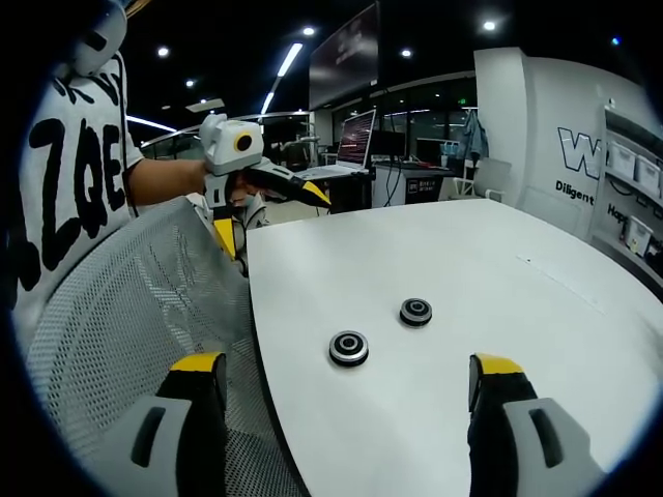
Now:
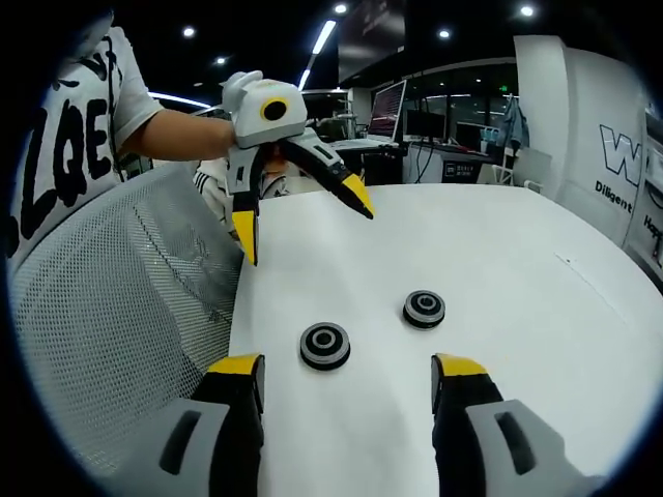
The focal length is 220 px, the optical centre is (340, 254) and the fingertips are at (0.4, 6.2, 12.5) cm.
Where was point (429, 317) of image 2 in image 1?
[420, 317]
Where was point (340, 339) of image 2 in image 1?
[361, 341]
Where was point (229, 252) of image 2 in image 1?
[238, 282]
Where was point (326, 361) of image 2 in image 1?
[352, 359]
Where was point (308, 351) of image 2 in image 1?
[337, 352]
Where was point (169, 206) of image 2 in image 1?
[186, 238]
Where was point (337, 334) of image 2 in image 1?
[358, 339]
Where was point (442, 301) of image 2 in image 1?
[429, 305]
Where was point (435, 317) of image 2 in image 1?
[425, 317]
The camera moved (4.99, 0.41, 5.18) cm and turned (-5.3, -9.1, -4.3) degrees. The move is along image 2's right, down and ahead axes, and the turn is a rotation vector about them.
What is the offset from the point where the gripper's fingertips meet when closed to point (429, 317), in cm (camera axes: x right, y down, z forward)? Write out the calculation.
In image 1: (420, 317)
Lens distortion: small
Corrected for the turn = (420, 317) rotated by (5.3, 9.1, 4.3) degrees = (455, 307)
Disparity in x = 455 - 429 = 26 px
Pixels from centre = 455 - 340 = 115 px
Depth = (focal length × move right - pixels from centre × move ahead) / disparity = (220 × 4.99 - 115 × 5.18) / 26 = (1097.8 - 595.7) / 26 = 502.1 / 26 = 19.3 cm
Right of the camera ≈ 8.6 cm
Down from the camera ≈ 6.1 cm
From the fingertips = (right, down, depth) - fingertips = (8.6, 6.1, 19.3) - (0.4, 6.2, 12.5) = (8.2, -0.1, 6.8) cm
Between the fingers? no
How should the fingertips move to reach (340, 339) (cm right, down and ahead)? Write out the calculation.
In image 1: (361, 341)
Lens distortion: small
Corrected for the turn = (361, 341) rotated by (5.3, 9.1, 4.3) degrees = (390, 323)
Disparity in x = 390 - 340 = 50 px
Pixels from centre = 390 - 340 = 50 px
Depth = (focal length × move right - pixels from centre × move ahead) / disparity = (220 × 4.99 - 50 × 5.18) / 50 = (1097.8 - 259) / 50 = 838.8 / 50 = 16.8 cm
Right of the camera ≈ 0.0 cm
Down from the camera ≈ 6.9 cm
From the fingertips = (right, down, depth) - fingertips = (0.0, 6.9, 16.8) - (0.4, 6.2, 12.5) = (-0.4, 0.7, 4.3) cm
Between the fingers? no
